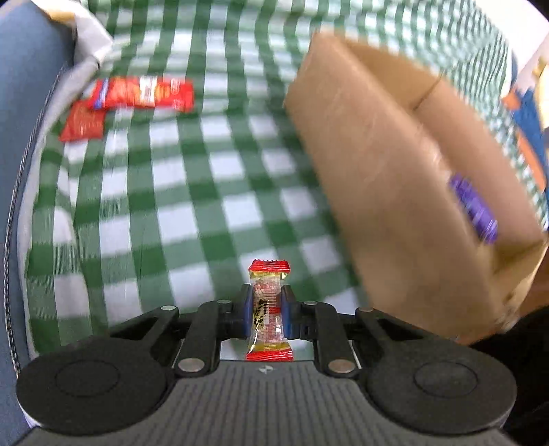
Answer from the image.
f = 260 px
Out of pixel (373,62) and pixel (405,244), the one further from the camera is pixel (373,62).
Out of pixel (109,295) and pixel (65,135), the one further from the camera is pixel (65,135).
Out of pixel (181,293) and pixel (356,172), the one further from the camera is pixel (356,172).
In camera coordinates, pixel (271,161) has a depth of 286mm.
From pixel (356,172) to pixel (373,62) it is 205mm.
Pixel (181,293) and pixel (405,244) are 186mm apart.
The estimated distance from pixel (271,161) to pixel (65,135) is 251mm.
